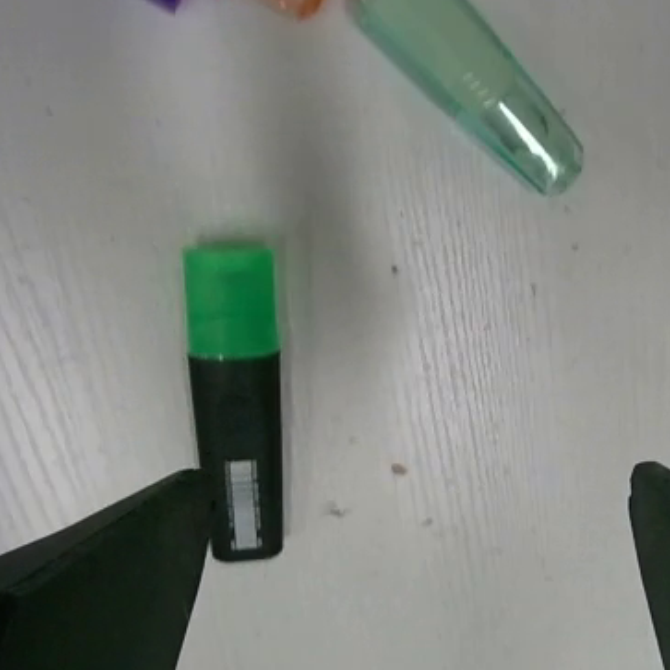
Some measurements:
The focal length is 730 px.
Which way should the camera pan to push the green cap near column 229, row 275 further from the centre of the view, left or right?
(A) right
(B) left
(A) right
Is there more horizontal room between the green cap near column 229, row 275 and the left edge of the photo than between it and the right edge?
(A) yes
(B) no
(B) no
